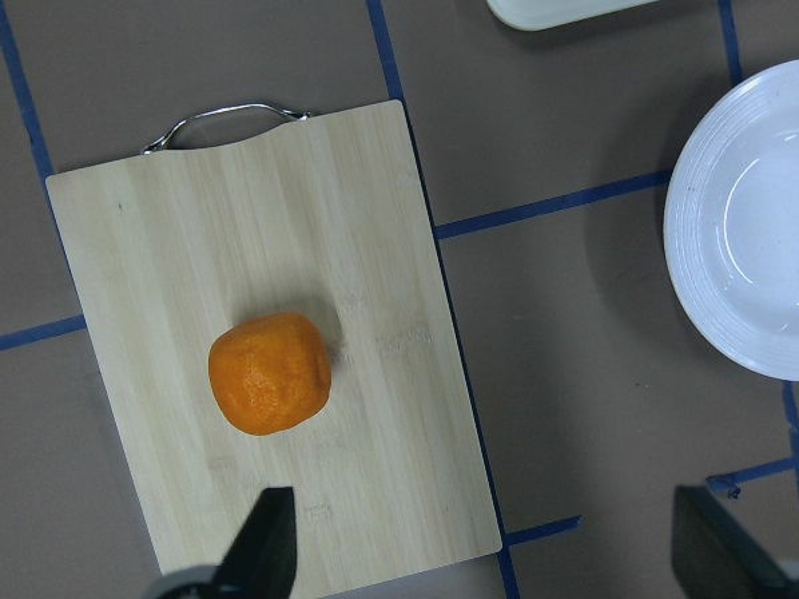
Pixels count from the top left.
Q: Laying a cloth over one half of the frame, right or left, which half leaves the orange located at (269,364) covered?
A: left
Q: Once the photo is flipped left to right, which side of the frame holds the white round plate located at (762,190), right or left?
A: left
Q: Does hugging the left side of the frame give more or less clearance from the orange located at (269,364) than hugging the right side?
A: less
